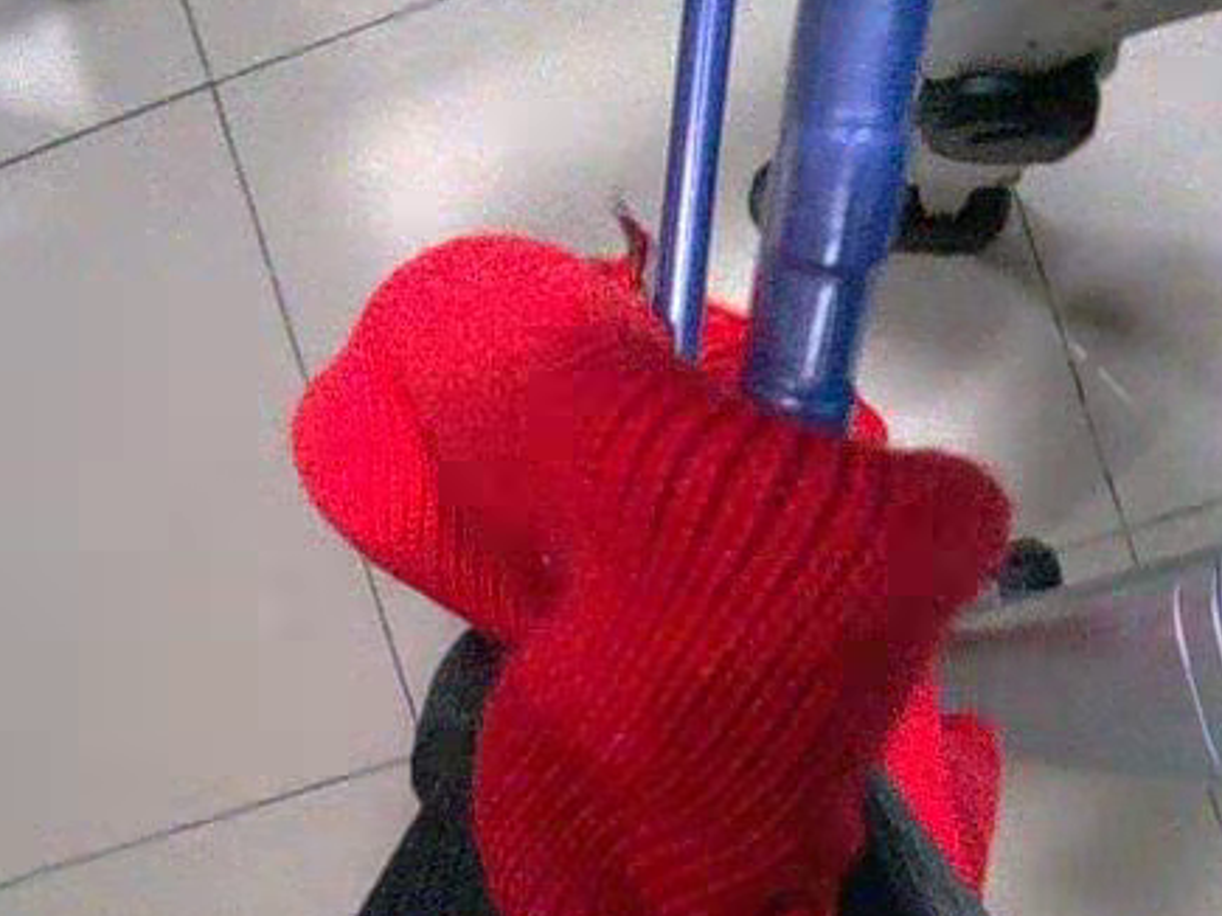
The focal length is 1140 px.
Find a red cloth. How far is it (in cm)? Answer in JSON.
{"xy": [717, 588], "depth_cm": 5.3}
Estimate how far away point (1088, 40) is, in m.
0.432
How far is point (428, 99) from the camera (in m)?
0.850
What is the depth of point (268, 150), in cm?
86.1
